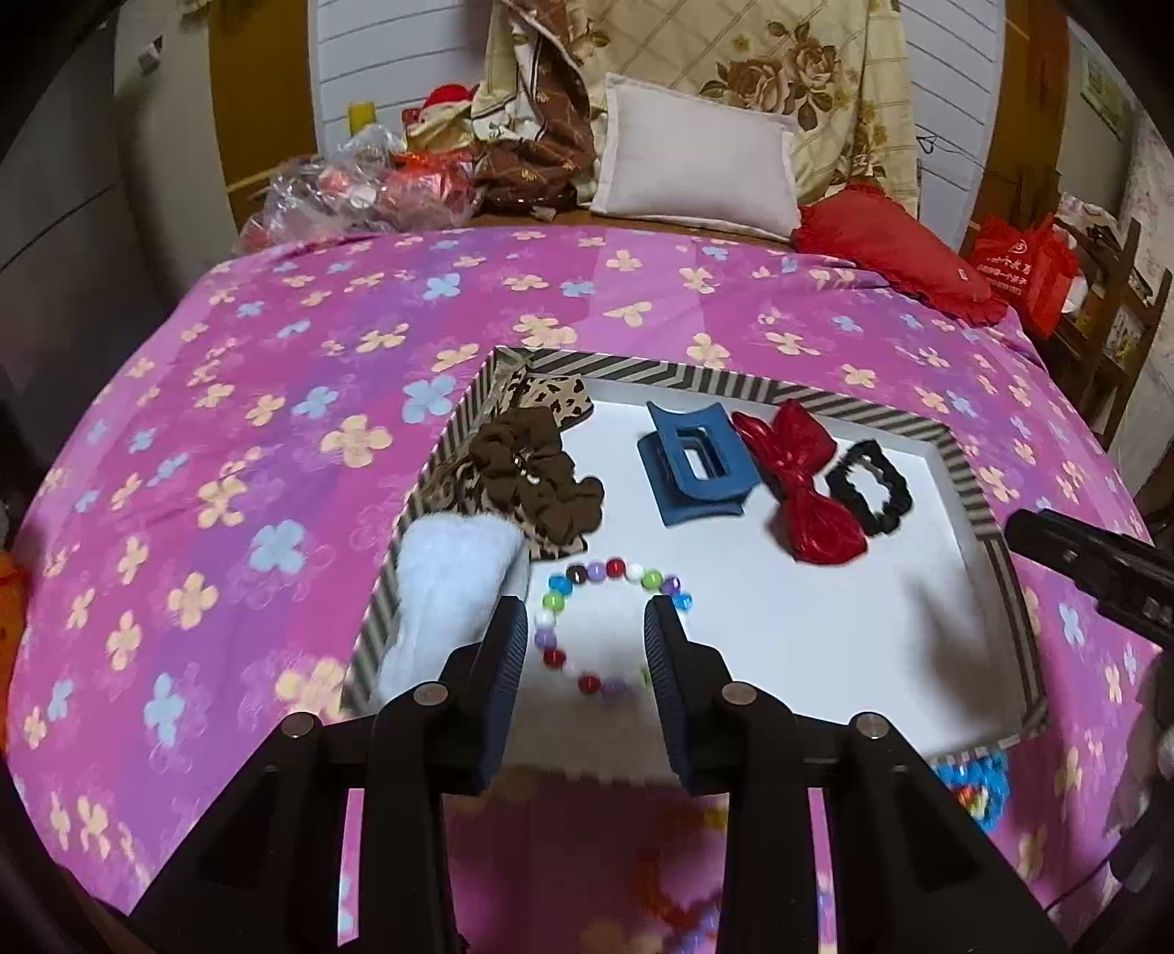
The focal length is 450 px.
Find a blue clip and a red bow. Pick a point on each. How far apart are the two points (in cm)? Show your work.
Blue clip: pixel (682, 494), depth ≈ 23.0 cm
Red bow: pixel (792, 448), depth ≈ 24.3 cm
Gap in the image plane ≈ 7.5 cm
Depth gap = 24.3 - 23.0 = 1.3 cm
Distance = sqrt(gap in the image plane^2 + depth gap^2) = sqrt(7.5^2 + 1.3^2) = 7.6 cm
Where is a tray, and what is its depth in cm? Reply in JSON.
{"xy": [919, 630], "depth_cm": 19.0}
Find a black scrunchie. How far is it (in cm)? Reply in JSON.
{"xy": [866, 452], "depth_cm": 25.4}
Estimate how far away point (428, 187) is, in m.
0.609
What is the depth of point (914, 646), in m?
0.185
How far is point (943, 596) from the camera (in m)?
0.202
